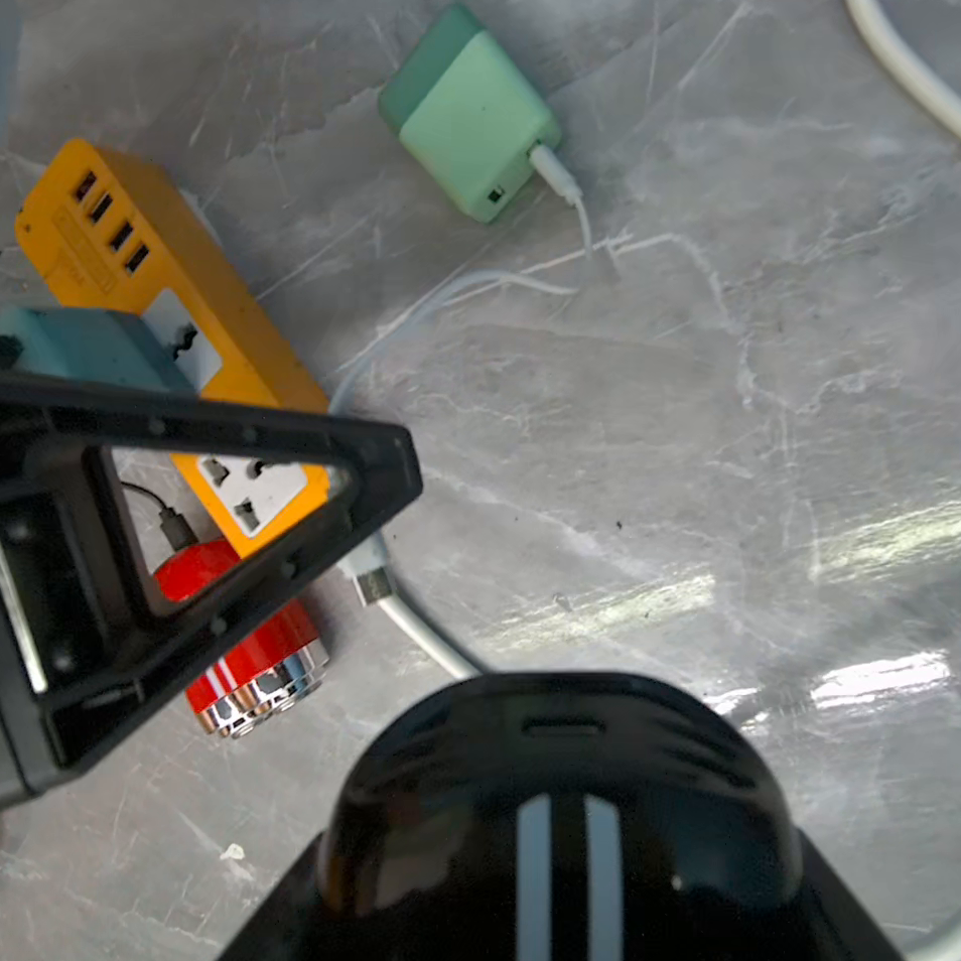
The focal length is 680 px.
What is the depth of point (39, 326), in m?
0.20
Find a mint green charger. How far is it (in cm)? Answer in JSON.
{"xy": [469, 118], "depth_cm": 21.2}
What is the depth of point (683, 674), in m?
0.25
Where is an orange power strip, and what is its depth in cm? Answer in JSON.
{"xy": [120, 248], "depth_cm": 24.4}
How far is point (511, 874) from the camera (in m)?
0.06
